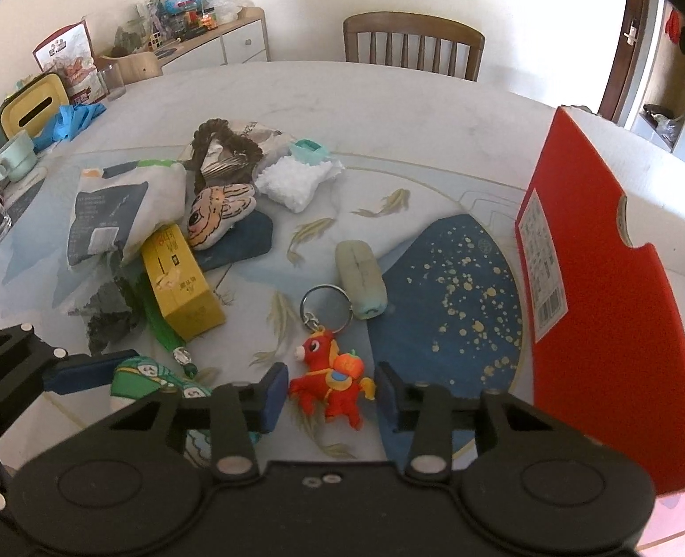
Point x=96, y=180 is more remote from the camera than point x=294, y=379 by 3.5 centimeters.
Point x=318, y=249 is at a depth of 22.0 centimeters.
The distance from the camera to point x=226, y=229 is 21.5 centimeters.
The distance from the camera to point x=429, y=114 is 34.4 centimeters.
The 3D distance between point x=464, y=352 and point x=318, y=249 comes to 11.4 centimeters.
As the crow flies, point x=294, y=379 to point x=440, y=42 is 110.9 centimeters.
Given point x=464, y=352 and point x=440, y=42, the farther one from the lens is point x=440, y=42.
